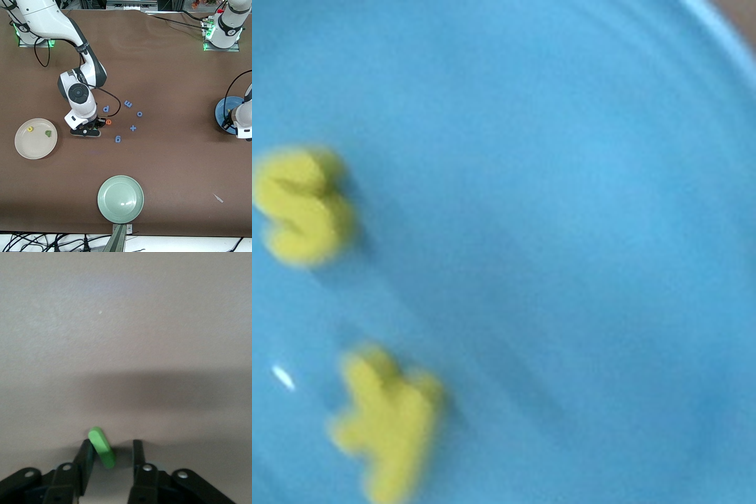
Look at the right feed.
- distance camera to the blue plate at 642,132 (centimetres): 18.1
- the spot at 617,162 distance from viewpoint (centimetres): 18.5
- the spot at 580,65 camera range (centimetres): 18.3
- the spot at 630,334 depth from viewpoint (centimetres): 19.5
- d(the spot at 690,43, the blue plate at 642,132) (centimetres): 2.1
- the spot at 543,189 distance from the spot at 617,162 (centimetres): 1.7
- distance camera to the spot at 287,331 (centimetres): 23.0
